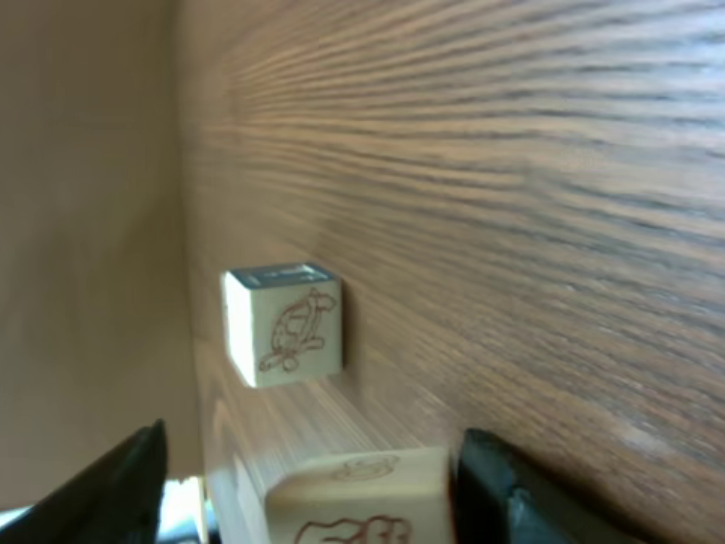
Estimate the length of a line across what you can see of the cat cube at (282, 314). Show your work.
Real size ≈ 3.7 cm
Edge pixels: (279, 264), (287, 380)
Size in the image = √((287 - 279)² + (380 - 264)²) = 116 px
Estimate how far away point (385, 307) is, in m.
0.124
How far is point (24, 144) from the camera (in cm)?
45.5
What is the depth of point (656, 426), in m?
0.062
